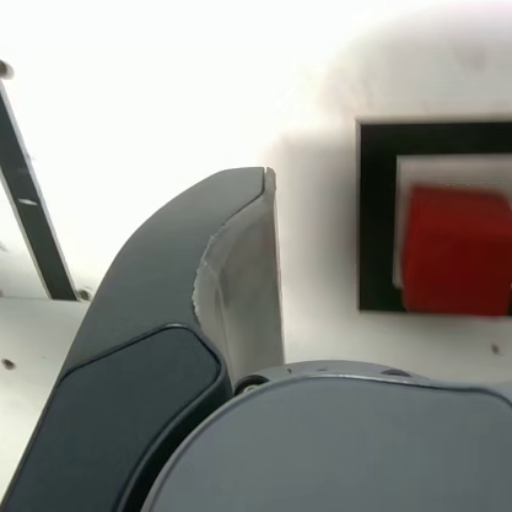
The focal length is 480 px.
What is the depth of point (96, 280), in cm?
28.3
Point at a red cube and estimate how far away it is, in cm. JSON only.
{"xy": [464, 236], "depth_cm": 18.5}
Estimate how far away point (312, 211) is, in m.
0.235
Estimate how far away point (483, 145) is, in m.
0.204
